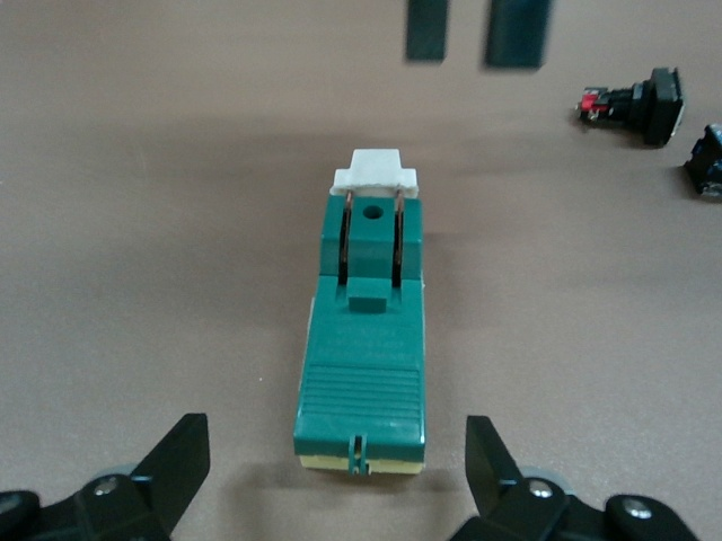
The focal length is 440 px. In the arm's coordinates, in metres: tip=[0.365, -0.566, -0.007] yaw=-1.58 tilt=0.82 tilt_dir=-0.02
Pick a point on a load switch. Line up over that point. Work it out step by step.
Load switch: at (363, 338)
Going straight down, the gripper lands at: (337, 440)
Offset right in the picture ≈ 0.011 m
Offset up in the picture ≈ 0.026 m
Picture right, in the arm's axes = (cos(yaw), sin(yaw)) = (cos(-1.58), sin(-1.58)) = (-0.009, -1.000)
Picture up, in the arm's axes = (-sin(yaw), cos(yaw)) = (1.000, -0.009)
Move = offset right · picture right + offset up · picture up = 0.011 · (-0.009, -1.000) + 0.026 · (1.000, -0.009) = (0.026, -0.011) m
Goal = tip + move = (0.365, -0.566) + (0.026, -0.011) = (0.391, -0.577) m
Distance to move = √(0.026² + (-0.011)²) = 0.028 m
Lined up already (within 0.02 m)? 0.028 ≥ 0.02, so no
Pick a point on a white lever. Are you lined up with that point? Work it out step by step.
White lever: at (377, 174)
Going straight down, the gripper lands at: (337, 440)
Offset right in the picture ≈ 0.017 m
Offset up in the picture ≈ 0.101 m
Picture right, in the arm's axes = (cos(yaw), sin(yaw)) = (cos(-1.58), sin(-1.58)) = (-0.009, -1.000)
Picture up, in the arm's axes = (-sin(yaw), cos(yaw)) = (1.000, -0.009)
Move = offset right · picture right + offset up · picture up = 0.017 · (-0.009, -1.000) + 0.101 · (1.000, -0.009) = (0.101, -0.018) m
Goal = tip + move = (0.365, -0.566) + (0.101, -0.018) = (0.466, -0.584) m
Distance to move = √(0.101² + (-0.018)²) = 0.103 m
Lined up (within 0.02 m)? 0.103 ≥ 0.02, so no
